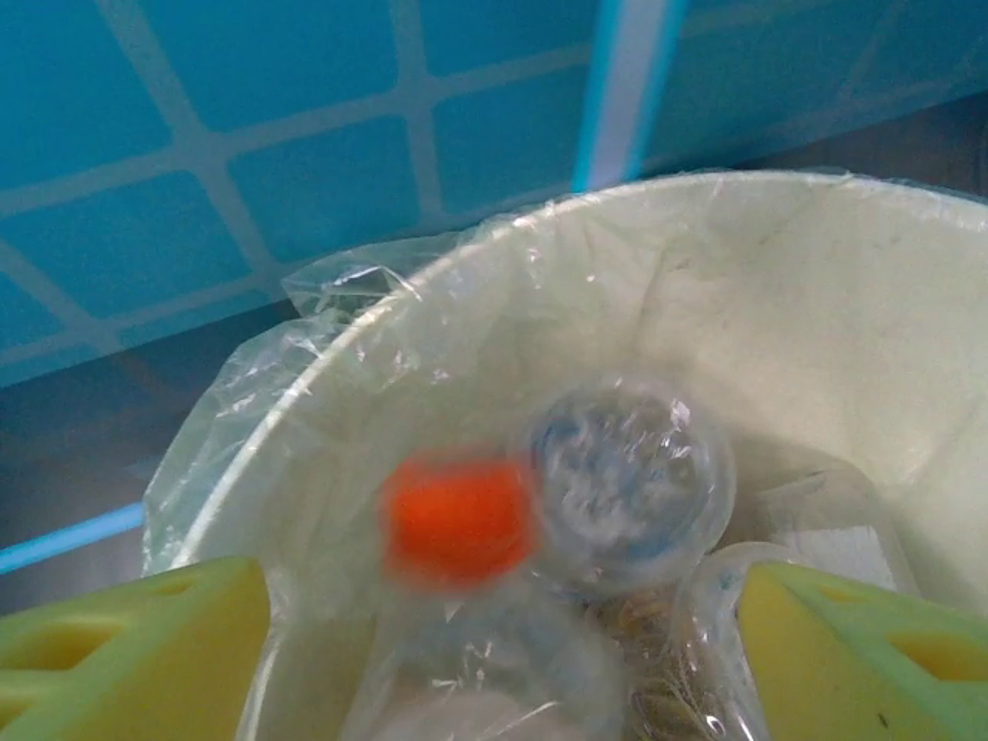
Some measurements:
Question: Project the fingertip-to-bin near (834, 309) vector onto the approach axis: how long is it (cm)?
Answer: 10.5 cm

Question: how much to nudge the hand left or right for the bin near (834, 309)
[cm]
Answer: 10.1 cm right

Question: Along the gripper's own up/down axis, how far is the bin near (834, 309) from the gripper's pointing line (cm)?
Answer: 0.6 cm up

